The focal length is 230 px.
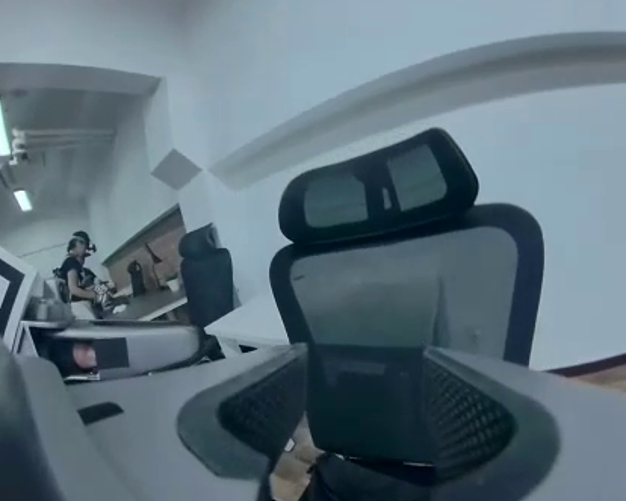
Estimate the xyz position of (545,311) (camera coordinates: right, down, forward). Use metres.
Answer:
(0.850, 0.246, 0.569)

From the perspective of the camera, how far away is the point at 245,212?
1266mm

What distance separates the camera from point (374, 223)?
1.168ft

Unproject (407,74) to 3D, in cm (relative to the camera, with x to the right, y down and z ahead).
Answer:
(28.5, -58.0, 58.5)

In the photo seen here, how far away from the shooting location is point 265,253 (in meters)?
1.26

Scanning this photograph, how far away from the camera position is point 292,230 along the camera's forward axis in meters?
0.44

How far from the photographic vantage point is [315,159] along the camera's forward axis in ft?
3.10

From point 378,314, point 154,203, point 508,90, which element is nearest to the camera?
point 378,314

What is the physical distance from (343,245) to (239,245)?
1003 millimetres

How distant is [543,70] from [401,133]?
574 mm

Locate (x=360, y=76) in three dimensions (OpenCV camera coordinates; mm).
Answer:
(135, -581, 633)

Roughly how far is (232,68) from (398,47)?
80.5 centimetres

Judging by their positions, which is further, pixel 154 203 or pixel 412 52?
pixel 154 203

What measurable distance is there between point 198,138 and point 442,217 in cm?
129.6

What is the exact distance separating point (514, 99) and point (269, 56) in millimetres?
969

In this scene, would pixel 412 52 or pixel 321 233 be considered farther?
pixel 412 52

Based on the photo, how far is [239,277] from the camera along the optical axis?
1262 mm

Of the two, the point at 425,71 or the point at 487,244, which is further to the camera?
the point at 425,71

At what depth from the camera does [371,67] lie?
60.5 centimetres

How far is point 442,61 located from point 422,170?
55.4 centimetres

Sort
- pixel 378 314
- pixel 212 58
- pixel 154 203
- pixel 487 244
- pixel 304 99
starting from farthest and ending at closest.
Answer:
pixel 154 203 → pixel 212 58 → pixel 304 99 → pixel 378 314 → pixel 487 244

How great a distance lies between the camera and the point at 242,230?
1.31 metres

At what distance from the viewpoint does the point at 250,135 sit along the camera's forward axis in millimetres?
954
